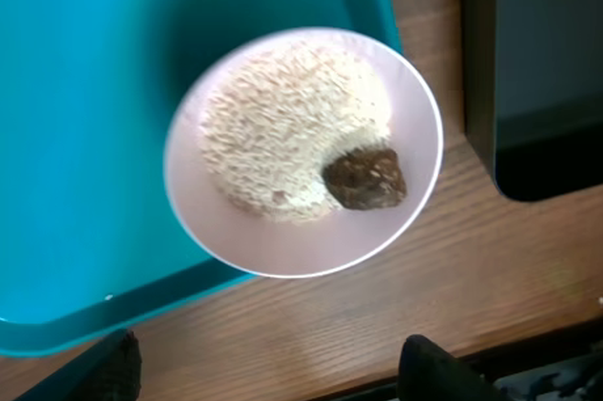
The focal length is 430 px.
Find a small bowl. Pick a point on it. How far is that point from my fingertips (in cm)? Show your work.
Where the fingertips would meet: at (266, 352), depth ≈ 9.5 cm
Small bowl: at (272, 248), depth ≈ 22.6 cm
Ahead = object depth - fingertip depth = 22.6 - 9.5 = 13.1 cm
Right of the fingertips ≈ 0.1 cm
Down from the fingertips ≈ -0.9 cm
Straight-line distance = √(ahead² + right² + down²) = √(13.1² + 0.1² + (-0.9)²) = 13.1 cm
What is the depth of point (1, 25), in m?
0.186
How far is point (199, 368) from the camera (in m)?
0.329
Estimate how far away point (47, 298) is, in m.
0.272
